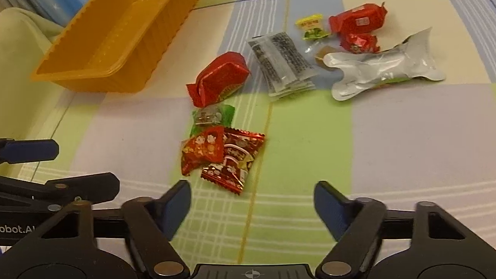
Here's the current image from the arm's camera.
from the camera's view, the larger red packet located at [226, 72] is, relative to the orange tray located at [113, 45], on the right.
the depth move for the orange tray located at [113, 45] to reach the larger red packet, relative to the camera, is closer
